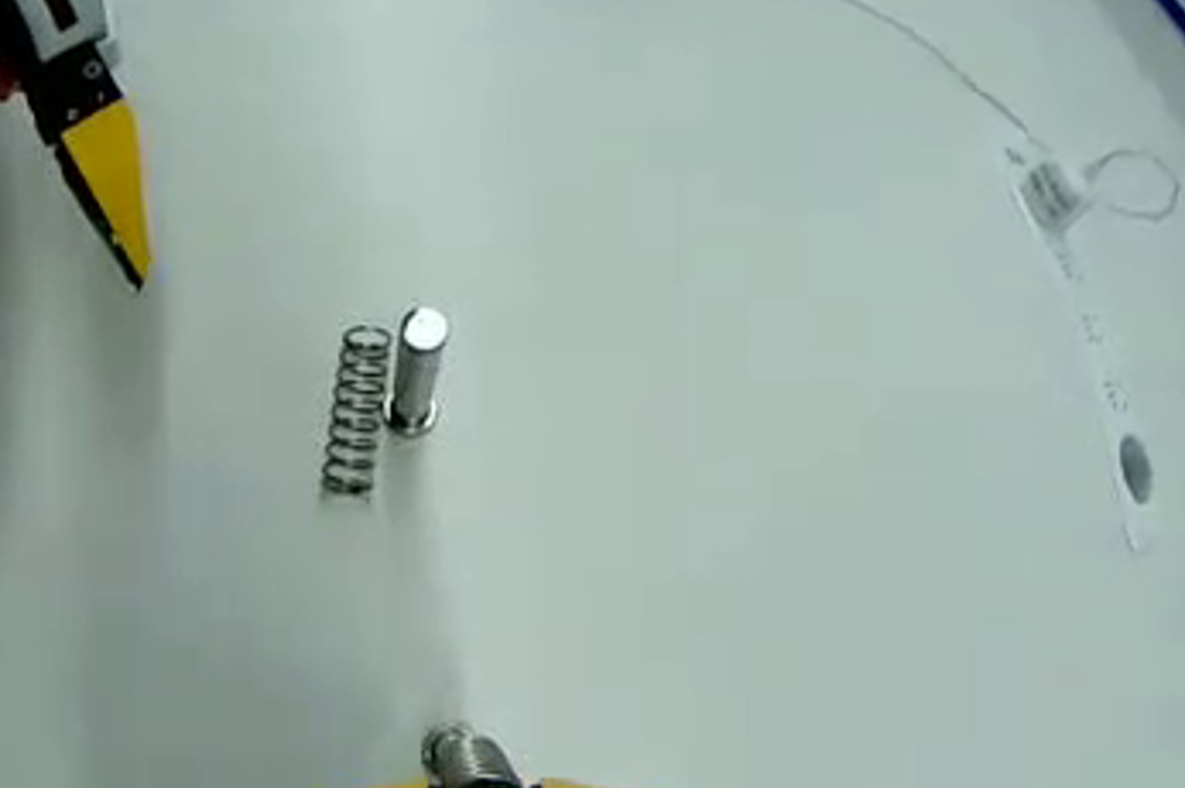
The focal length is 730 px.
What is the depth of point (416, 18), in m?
0.287
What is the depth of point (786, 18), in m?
0.340
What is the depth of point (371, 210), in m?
0.248
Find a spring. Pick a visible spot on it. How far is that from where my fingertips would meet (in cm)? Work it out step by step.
Where the fingertips would meet: at (510, 778), depth ≈ 12.5 cm
Spring: at (364, 351), depth ≈ 22.4 cm
Forward = object depth - fingertip depth = 22.4 - 12.5 = 9.9 cm
Right of the fingertips ≈ -4.3 cm
Down from the fingertips ≈ -9.2 cm
Total distance = √(forward² + right² + down²) = √(9.9² + (-4.3)² + (-9.2)²) = 14.2 cm
